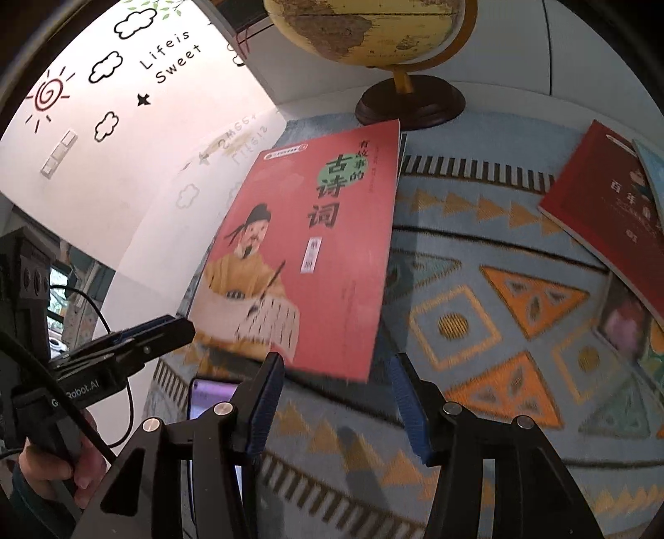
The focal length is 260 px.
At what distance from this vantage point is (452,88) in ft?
0.689

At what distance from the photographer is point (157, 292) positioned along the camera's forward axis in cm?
30.1

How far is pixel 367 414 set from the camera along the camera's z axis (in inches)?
5.62

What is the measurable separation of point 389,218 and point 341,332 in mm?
79

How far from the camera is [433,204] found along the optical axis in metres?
0.180

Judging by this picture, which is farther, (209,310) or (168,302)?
(168,302)

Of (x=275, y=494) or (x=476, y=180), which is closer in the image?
(x=275, y=494)

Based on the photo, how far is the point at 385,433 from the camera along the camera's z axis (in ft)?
0.438

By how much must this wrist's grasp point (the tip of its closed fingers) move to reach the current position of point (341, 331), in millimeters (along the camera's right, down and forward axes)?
(2, -15, 12)

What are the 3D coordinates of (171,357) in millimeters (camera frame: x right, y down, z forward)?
(-181, 70, 235)

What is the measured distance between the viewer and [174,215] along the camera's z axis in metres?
0.382

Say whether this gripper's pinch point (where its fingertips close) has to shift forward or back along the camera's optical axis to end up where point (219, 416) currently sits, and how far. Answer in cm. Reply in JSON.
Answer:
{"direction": "back", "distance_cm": 5.8}

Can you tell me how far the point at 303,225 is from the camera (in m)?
0.187

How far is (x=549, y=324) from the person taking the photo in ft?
0.378

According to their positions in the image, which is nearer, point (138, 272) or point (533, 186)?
point (533, 186)

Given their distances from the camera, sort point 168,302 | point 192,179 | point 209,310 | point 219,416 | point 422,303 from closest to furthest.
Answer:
point 219,416 → point 422,303 → point 209,310 → point 168,302 → point 192,179

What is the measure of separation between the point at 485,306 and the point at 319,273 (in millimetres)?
107

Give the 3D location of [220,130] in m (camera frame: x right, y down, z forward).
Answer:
(-0.291, -0.414, 0.505)

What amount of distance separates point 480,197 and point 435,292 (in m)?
0.089

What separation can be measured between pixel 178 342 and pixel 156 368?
0.520 feet

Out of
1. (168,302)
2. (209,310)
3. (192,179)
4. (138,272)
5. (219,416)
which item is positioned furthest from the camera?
(192,179)

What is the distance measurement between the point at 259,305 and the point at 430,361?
0.118m

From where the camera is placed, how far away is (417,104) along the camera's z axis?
0.214 meters

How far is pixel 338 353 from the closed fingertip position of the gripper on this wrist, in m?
0.008

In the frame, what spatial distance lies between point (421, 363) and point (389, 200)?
0.108m

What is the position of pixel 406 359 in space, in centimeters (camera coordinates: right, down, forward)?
(3.2, 3.0, 11.0)

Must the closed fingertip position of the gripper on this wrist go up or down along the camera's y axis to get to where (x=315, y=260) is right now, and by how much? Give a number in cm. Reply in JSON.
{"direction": "up", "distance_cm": 5.8}
